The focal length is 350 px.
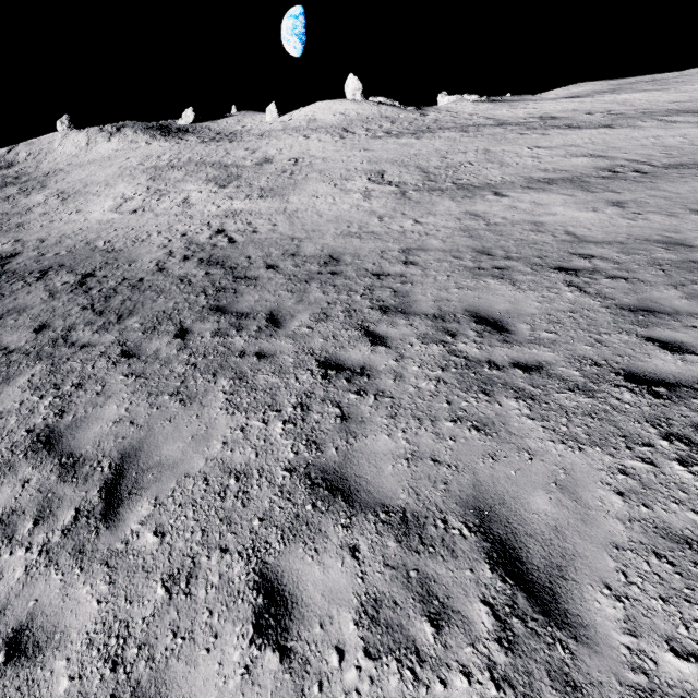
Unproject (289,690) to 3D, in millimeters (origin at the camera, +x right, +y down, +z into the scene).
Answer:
(-392, 2254, 2301)

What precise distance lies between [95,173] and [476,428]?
1847 inches

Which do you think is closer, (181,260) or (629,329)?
(629,329)

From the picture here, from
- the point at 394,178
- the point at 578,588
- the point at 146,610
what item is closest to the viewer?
the point at 578,588

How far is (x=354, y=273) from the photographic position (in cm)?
916

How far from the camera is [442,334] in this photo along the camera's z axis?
19.4ft

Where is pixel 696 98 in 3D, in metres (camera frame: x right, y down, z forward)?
(26.42, -19.04, 26.55)

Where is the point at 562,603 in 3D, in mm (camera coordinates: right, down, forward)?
(1520, 1816, 2488)

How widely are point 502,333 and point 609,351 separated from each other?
1.43 metres

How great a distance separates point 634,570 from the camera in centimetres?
259

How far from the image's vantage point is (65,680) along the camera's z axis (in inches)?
99.1

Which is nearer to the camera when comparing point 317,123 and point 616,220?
point 616,220

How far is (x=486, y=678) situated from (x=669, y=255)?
907cm

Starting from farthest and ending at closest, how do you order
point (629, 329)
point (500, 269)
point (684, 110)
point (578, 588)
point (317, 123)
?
point (317, 123) > point (684, 110) > point (500, 269) > point (629, 329) > point (578, 588)

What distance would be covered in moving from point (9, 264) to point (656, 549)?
21.5 meters

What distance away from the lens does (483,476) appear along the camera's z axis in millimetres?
3443

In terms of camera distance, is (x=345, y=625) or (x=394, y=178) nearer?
(x=345, y=625)

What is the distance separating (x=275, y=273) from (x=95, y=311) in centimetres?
467

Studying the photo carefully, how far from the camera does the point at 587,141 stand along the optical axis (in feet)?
65.4

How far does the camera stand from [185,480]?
3893mm

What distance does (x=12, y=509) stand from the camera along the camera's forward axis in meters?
3.90

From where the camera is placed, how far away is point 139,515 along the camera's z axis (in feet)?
11.8

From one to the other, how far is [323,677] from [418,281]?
7.10 metres
